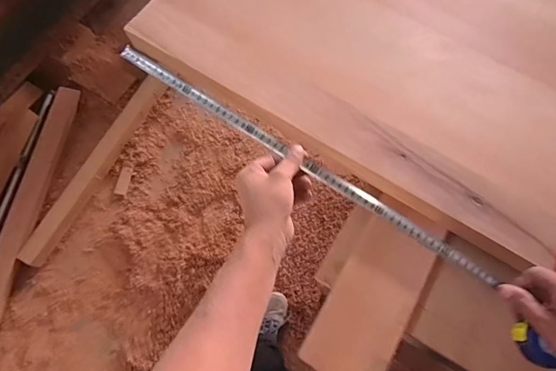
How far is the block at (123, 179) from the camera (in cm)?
160.2
